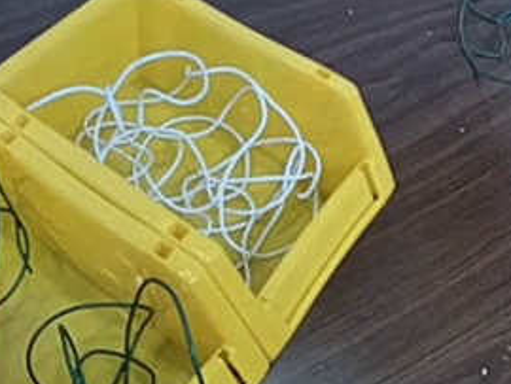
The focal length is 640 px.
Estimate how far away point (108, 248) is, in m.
0.259
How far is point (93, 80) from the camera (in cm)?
33.7
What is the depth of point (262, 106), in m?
0.312
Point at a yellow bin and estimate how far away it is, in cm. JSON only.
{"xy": [140, 14], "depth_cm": 33.5}
